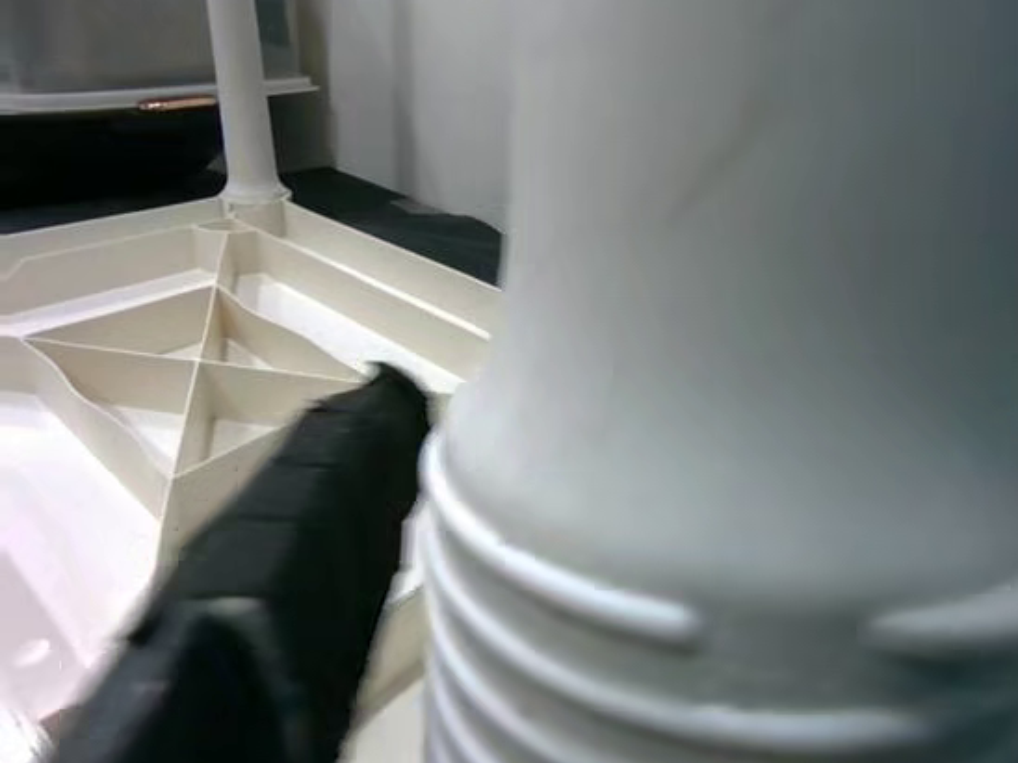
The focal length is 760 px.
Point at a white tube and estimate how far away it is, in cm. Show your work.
Location: (249, 155)
Edges: (211, 42), (259, 37)
Span in pixels = √((259 − 211)² + (42 − 37)²) = 48 px
Real span ≈ 3.3 cm
Depth = focal length × real span / span in pixels = 760 × 3.3 / 48 = 52.2 cm
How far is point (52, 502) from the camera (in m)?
0.296
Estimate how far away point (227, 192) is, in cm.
57.8
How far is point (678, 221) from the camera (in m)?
0.073
